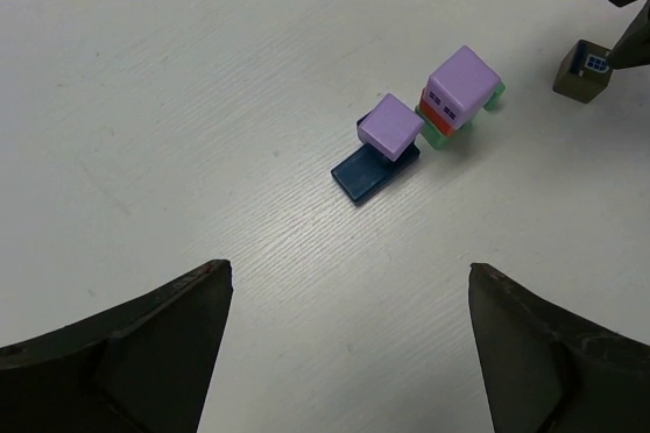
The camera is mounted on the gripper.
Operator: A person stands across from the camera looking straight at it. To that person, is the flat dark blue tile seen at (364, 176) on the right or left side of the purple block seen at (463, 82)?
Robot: right
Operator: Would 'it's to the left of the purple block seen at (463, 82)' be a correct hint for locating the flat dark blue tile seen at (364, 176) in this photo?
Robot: yes
